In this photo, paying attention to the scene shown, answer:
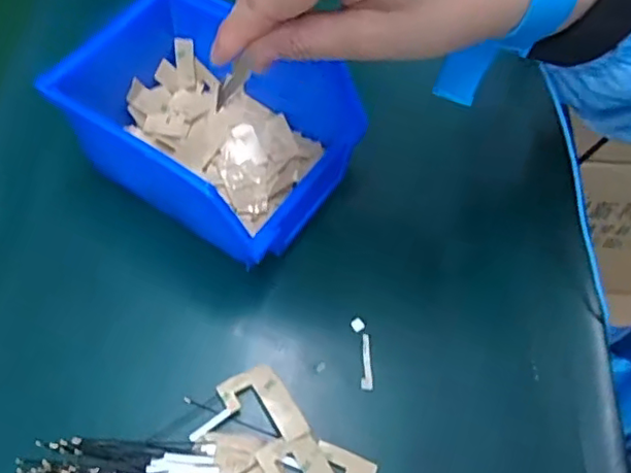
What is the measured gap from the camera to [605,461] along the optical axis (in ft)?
0.943

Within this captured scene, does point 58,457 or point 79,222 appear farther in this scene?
point 79,222

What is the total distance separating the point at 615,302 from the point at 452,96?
2.291 ft

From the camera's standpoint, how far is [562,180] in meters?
0.350

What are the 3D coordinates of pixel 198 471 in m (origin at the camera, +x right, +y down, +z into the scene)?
(-0.052, 0.104, 0.262)

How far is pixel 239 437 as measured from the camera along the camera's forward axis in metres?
0.277

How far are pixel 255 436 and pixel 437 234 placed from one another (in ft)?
0.499

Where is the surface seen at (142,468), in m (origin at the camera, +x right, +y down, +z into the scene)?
(-0.079, 0.106, 0.266)

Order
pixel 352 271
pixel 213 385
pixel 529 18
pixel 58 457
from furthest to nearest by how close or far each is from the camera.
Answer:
1. pixel 352 271
2. pixel 213 385
3. pixel 58 457
4. pixel 529 18

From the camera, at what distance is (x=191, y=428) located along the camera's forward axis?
28.0 centimetres

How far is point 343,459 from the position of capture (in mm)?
279

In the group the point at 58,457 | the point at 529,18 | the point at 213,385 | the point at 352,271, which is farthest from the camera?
the point at 352,271

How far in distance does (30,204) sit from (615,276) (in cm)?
74.5

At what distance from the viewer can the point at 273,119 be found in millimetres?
367

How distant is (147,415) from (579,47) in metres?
0.248

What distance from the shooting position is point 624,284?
84.5cm

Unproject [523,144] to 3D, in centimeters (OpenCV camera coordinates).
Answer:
(11.3, -5.0, 35.3)

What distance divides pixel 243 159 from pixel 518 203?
155 millimetres

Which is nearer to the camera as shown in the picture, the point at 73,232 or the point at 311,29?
the point at 311,29

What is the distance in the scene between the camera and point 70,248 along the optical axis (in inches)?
13.54

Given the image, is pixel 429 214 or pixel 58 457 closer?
pixel 58 457

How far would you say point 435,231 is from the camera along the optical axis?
351 mm

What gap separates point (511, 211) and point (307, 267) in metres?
0.117
